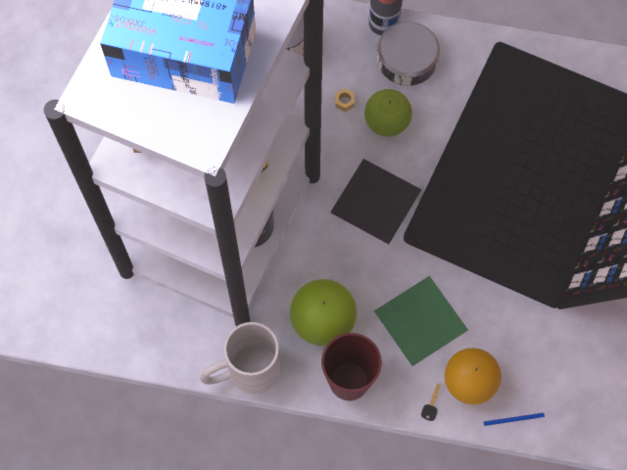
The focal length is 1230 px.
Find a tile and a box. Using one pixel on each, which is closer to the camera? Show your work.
Tile: pixel (420, 320), depth ~ 158.4 cm
Box: pixel (181, 44), depth ~ 110.0 cm
Depths: 110.0 < 158.4
Answer: box
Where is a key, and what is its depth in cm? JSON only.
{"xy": [431, 407], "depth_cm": 154.5}
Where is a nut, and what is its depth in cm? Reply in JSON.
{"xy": [344, 94], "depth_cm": 168.7}
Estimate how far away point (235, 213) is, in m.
1.28
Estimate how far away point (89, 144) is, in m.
1.67
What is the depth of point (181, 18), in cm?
110.9
